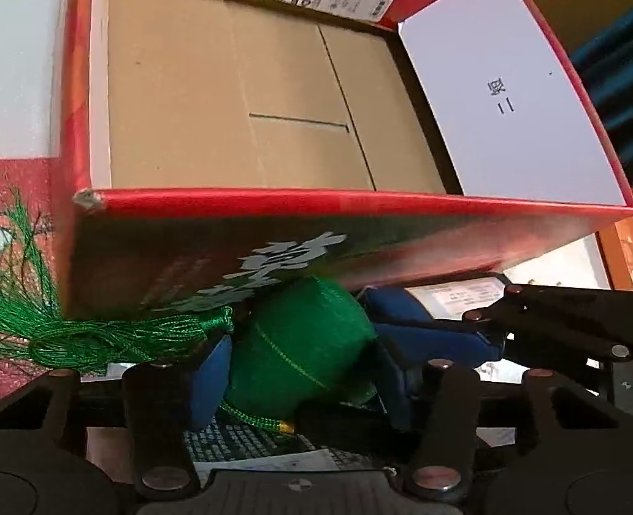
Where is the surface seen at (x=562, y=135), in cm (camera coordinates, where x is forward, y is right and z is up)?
(26.9, 16.6, 7.9)

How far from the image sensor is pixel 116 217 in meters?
0.08

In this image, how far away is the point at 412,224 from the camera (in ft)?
0.41

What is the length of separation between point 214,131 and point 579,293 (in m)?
0.20

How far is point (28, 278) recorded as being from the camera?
0.555 ft

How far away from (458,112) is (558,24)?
609 millimetres

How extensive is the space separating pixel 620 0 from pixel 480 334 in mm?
855

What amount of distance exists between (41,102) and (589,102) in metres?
0.33

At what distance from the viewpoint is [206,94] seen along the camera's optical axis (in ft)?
0.80

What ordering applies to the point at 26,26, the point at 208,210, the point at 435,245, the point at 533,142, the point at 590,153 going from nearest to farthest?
the point at 208,210, the point at 435,245, the point at 26,26, the point at 590,153, the point at 533,142

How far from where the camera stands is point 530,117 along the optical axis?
0.28 metres

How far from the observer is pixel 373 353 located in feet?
0.46

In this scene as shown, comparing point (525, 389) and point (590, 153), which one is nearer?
point (525, 389)

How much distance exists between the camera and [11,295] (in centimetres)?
16.3

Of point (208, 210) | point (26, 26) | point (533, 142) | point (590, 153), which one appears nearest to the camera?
point (208, 210)

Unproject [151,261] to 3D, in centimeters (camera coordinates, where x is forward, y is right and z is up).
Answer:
(10.4, -3.9, -0.1)

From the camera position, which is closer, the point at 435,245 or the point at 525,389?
the point at 525,389

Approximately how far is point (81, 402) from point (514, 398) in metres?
0.09

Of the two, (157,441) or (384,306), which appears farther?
(384,306)

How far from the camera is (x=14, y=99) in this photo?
186mm

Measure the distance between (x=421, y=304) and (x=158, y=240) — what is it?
148mm

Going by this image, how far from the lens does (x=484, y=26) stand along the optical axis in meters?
0.30

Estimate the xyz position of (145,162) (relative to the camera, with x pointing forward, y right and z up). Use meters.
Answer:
(0.212, -0.085, 0.046)
